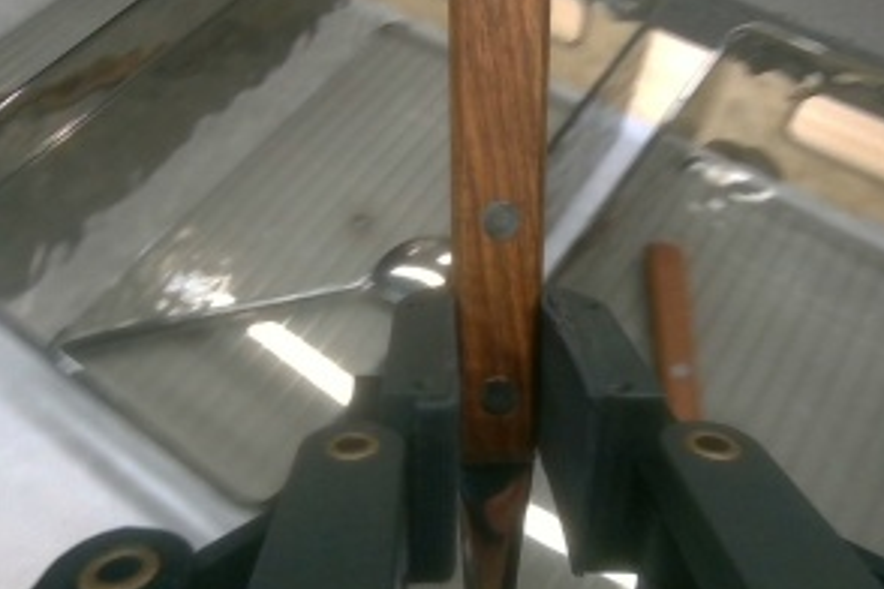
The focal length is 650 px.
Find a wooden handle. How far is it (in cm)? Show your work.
Pixel: (500, 157)
Edge pixels: (455, 198), (542, 198)
Size in pixels = 542 − 455 = 87 px
Real size ≈ 1.1 cm
Depth = focal length × real size / size in pixels = 650 × 1.1 / 87 = 8.2 cm
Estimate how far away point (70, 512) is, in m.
0.243
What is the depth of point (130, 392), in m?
0.266
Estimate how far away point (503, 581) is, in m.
0.091
